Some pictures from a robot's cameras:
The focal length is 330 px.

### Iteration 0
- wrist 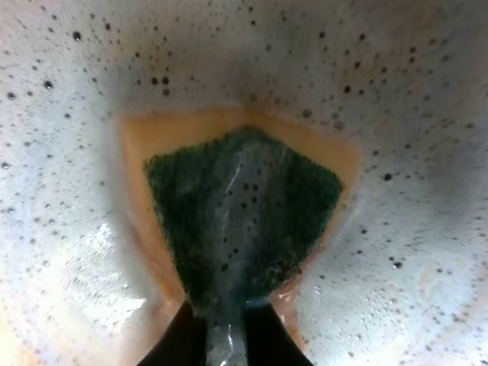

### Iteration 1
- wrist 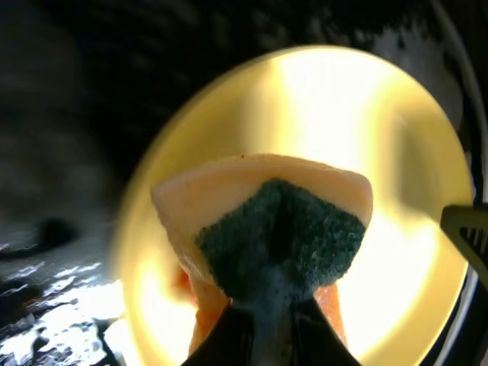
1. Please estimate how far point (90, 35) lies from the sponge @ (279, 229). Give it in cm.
Approx. 9.8 cm.
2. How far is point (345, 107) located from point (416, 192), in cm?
Approx. 6.8 cm.
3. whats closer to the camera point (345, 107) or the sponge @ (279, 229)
The sponge @ (279, 229).
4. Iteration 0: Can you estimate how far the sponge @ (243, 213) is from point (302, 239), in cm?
Approx. 1.9 cm.
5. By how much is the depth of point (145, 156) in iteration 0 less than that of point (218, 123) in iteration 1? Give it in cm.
5.4 cm.
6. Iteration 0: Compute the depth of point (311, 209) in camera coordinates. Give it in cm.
Approx. 9.2 cm.
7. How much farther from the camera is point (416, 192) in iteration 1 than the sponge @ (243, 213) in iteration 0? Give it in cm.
9.2 cm.
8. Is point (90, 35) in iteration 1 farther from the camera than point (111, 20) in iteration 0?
Yes.
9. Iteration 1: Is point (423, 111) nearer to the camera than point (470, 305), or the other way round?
Point (423, 111).
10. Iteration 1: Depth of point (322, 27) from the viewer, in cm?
Approx. 15.6 cm.
